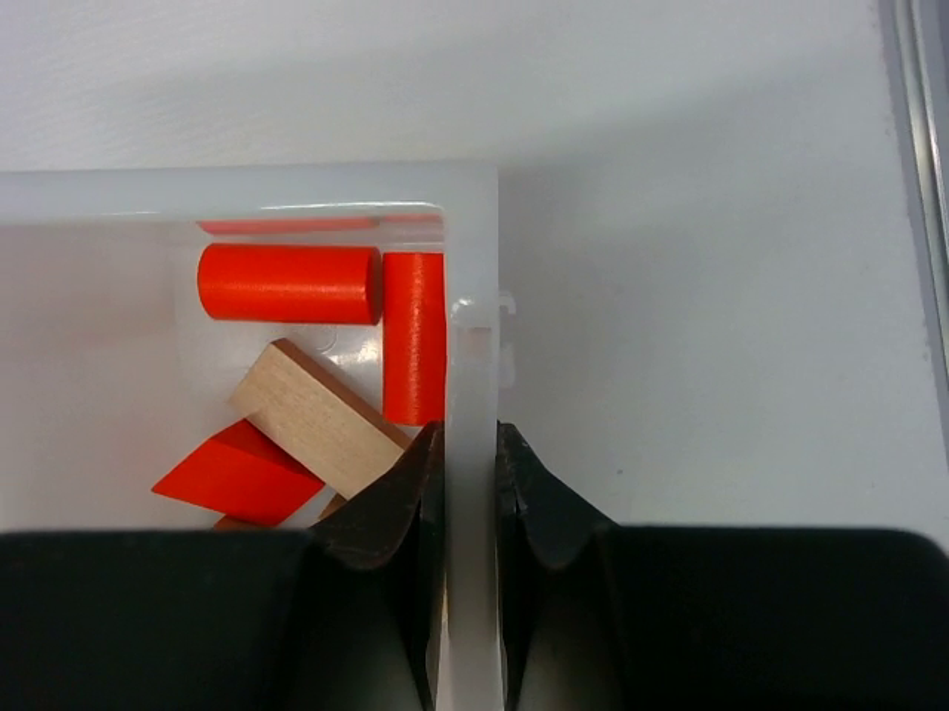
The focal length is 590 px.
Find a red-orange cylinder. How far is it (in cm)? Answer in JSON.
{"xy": [248, 282], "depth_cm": 16.5}
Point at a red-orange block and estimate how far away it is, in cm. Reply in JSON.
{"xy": [239, 474], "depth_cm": 17.7}
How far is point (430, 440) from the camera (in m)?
0.13
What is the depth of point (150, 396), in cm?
19.5
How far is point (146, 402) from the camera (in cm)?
19.4
